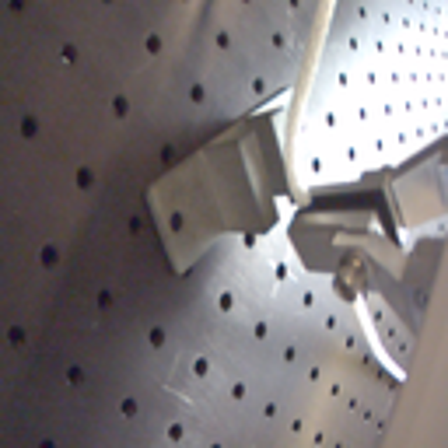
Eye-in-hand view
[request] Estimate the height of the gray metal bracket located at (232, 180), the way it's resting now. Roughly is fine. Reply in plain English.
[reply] Its top is 0.03 meters up.
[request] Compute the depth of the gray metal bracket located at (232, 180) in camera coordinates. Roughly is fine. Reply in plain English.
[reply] Depth: 0.14 meters.
